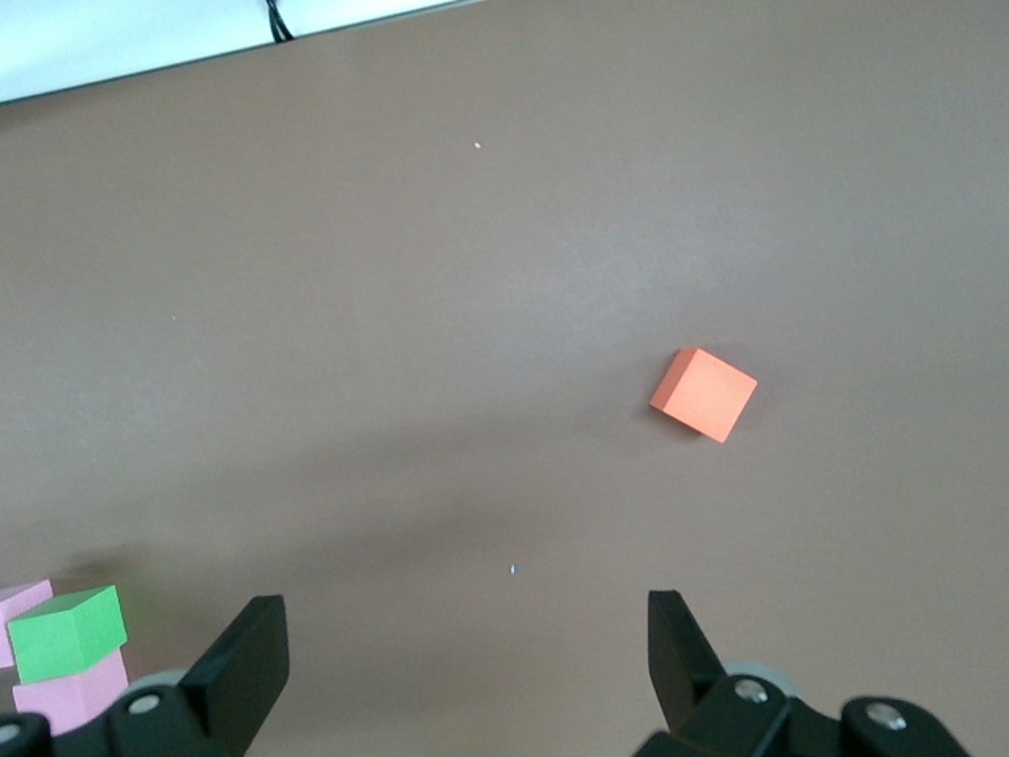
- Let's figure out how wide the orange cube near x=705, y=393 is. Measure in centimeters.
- approximately 7.0 cm
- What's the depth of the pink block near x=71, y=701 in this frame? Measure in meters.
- approximately 0.553 m
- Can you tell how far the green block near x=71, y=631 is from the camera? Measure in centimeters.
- approximately 54.9 cm
